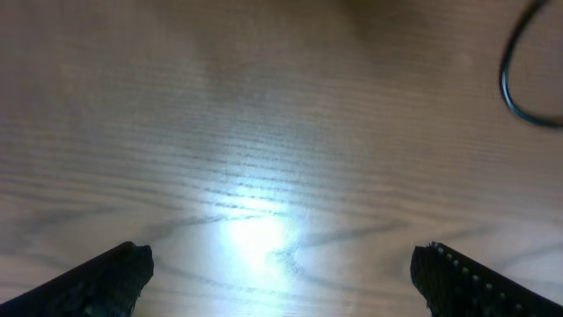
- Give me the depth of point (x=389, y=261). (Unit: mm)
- It's about 242 mm away.
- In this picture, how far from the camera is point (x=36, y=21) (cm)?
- It's 16.1 cm away.
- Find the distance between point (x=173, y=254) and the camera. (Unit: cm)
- Roughly 22.2 cm.
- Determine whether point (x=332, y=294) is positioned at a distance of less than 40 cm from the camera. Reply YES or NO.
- YES
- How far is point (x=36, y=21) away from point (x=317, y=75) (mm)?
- Roughly 165 mm.
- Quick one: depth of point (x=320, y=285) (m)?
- Depth: 0.245 m.
